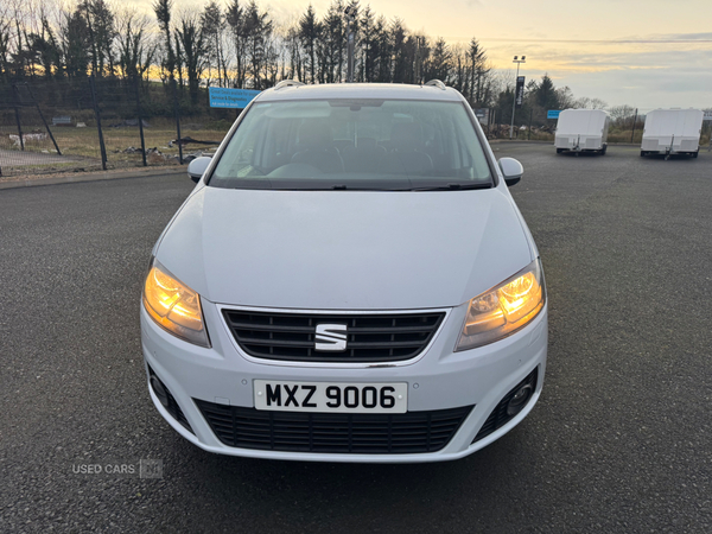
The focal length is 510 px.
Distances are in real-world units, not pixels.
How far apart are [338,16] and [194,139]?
38.5 meters

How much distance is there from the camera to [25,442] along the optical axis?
2.43 m

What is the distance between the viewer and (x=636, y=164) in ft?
71.1

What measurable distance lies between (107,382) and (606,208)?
9304 mm

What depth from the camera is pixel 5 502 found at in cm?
203

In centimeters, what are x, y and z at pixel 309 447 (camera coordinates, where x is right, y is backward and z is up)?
(-18, -191, -68)

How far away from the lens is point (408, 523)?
6.42ft

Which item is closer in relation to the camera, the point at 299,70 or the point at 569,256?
the point at 569,256

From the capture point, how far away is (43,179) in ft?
38.5

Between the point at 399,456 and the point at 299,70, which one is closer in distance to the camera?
the point at 399,456

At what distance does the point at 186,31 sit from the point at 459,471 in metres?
53.8

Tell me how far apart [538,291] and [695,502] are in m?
1.04

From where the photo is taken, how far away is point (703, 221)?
8391mm

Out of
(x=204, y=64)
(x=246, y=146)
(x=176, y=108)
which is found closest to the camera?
(x=246, y=146)

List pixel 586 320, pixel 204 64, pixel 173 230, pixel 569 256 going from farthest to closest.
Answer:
pixel 204 64
pixel 569 256
pixel 586 320
pixel 173 230

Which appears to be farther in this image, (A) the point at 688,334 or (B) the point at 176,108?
(B) the point at 176,108

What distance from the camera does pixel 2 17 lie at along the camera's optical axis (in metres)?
36.8

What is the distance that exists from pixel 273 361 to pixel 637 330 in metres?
3.17

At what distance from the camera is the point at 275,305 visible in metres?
1.86

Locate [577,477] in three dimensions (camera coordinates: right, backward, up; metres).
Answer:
(0.96, -2.22, -0.92)

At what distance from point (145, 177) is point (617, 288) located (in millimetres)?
12032

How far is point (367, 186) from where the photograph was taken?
2791mm

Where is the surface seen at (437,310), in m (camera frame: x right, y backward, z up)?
(0.30, -1.87, -0.16)
